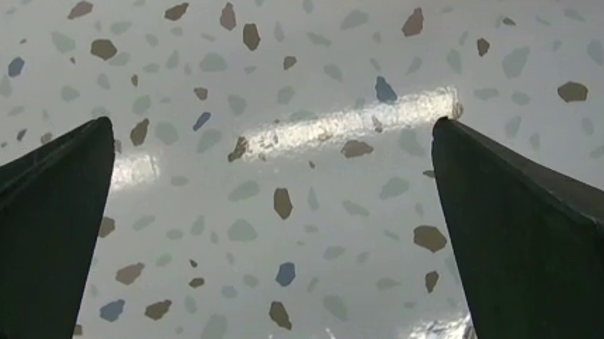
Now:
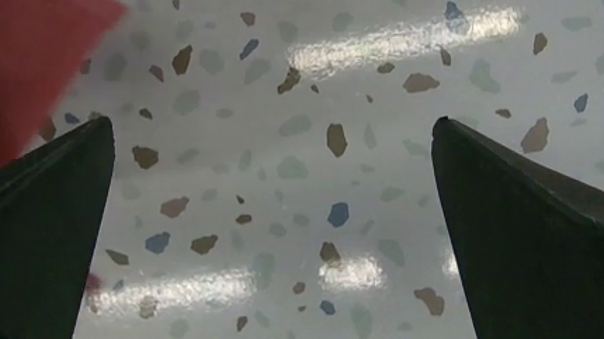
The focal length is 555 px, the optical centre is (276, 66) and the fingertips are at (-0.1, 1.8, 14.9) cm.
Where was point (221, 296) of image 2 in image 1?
out of view
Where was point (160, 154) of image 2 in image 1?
[117, 222]
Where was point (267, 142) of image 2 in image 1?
[219, 207]
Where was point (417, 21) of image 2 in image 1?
[352, 94]
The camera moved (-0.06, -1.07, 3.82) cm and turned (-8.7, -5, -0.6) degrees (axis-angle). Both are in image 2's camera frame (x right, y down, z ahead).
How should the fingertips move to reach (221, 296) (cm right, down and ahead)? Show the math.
Same point in image 1: out of view, so can't triangulate
Depth by eye ≈ 35.2 cm
Right of the camera = (x - centre x) · depth / focal length = (221 - 276) · 35.2 / 555 = -3.5 cm
Down from the camera = (y - centre y) · depth / focal length = (296 - 66) · 35.2 / 555 = 14.6 cm
From the fingertips = (right, down, depth) - fingertips = (-3.5, 14.6, 35.2) - (-0.1, 1.8, 14.9) = (-3.4, 12.8, 20.3) cm
Between the fingers? no
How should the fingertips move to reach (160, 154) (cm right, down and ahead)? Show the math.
Same point in image 1: (117, 222)
Lens distortion: small
Corrected for the turn = (117, 222) rotated by (8.7, 5, 0.6) degrees = (171, 131)
Shift in y = 131 - 154 = -23 px
Pixels from centre = 131 - 66 = 65 px
Depth = (focal length · move down - pixels from centre · move ahead) / shift = (555 · (-1.07) - 65 · 3.82) / (-23) = (-593.85 - 248.3) / (-23) = -842.15 / (-23) = 36.6 cm
Right of the camera = (x - centre x) · depth / focal length = (160 - 276) · 36.6 / 555 = -7.6 cm
Down from the camera = (y - centre y) · depth / focal length = (154 - 66) · 36.6 / 555 = 5.8 cm
From the fingertips = (right, down, depth) - fingertips = (-7.6, 5.8, 36.6) - (-0.1, 1.8, 14.9) = (-7.5, 4.0, 21.7) cm
Between the fingers? no
